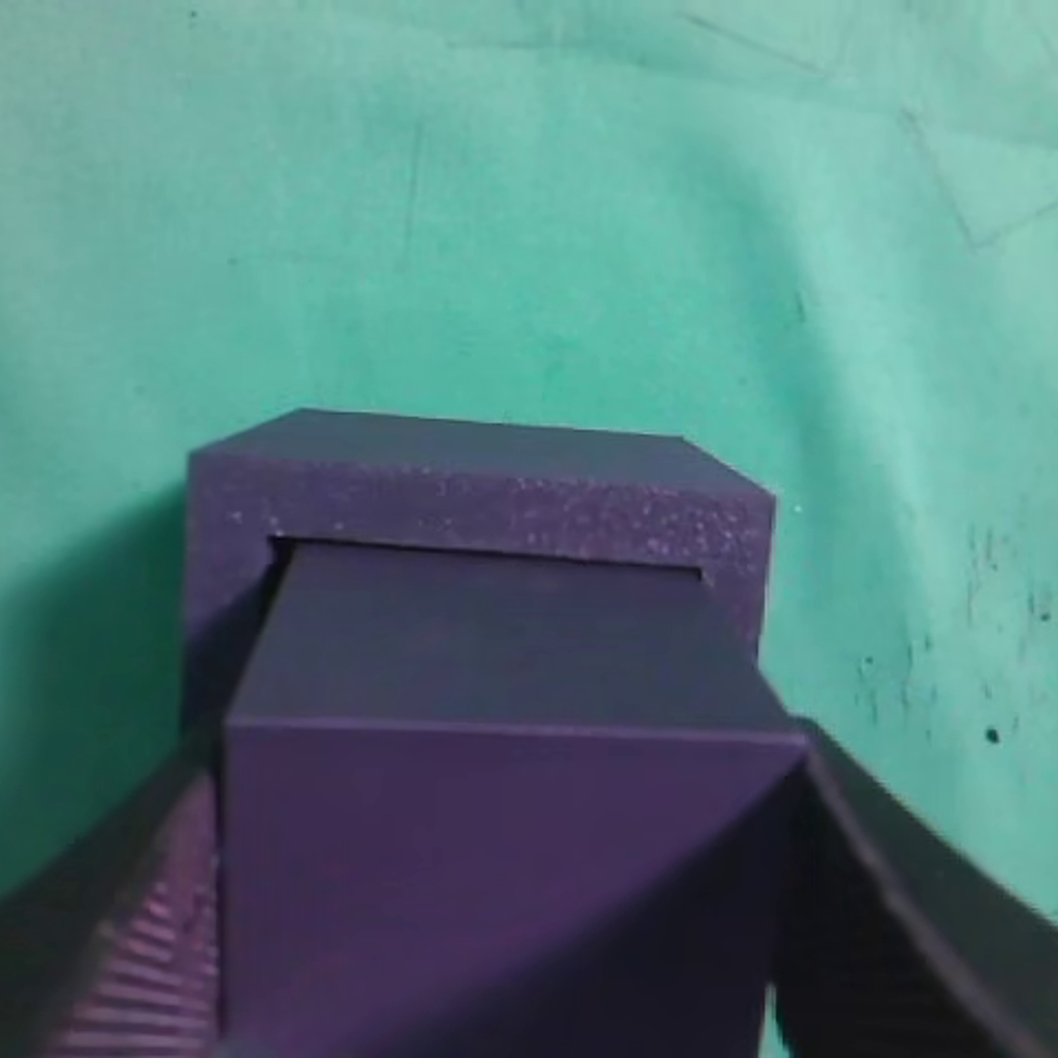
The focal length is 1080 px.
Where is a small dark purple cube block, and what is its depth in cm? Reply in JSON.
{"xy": [510, 770], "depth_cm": 10.5}
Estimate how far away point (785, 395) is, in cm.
22.2
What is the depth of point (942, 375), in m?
0.222
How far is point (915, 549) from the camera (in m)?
0.227
